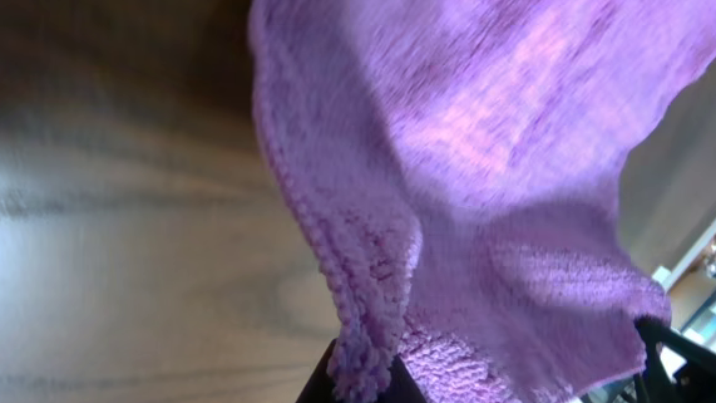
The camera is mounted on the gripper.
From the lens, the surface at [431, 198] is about 6 inches away.
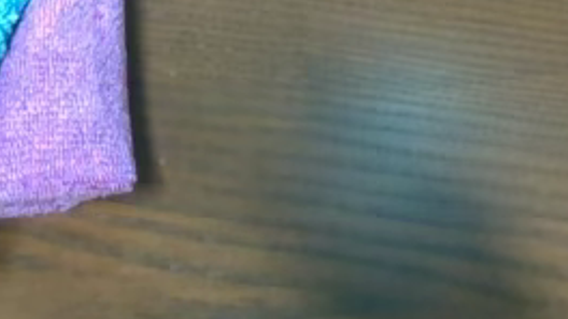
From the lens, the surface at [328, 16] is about 9 inches away.
